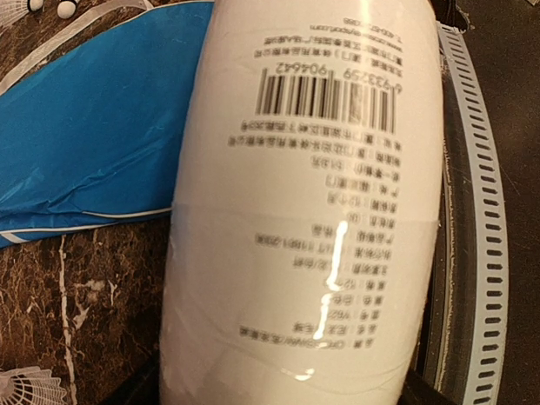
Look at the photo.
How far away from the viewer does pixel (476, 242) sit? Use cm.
Along the camera's viewing axis, pixel (476, 242) is 19.7 cm out.
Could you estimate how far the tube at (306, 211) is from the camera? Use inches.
The depth of the tube at (306, 211) is 1.7 in.
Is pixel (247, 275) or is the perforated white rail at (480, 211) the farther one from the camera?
In this photo, of pixel (247, 275) and the perforated white rail at (480, 211), the more distant one is the perforated white rail at (480, 211).
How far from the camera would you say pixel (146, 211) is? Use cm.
The range from the camera to pixel (146, 211) is 18.8 cm.
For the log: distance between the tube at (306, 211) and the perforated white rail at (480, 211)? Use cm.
Going straight from the tube at (306, 211) to the perforated white rail at (480, 211) covers 23.4 cm.
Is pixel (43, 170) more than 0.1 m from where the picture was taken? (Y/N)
Y.
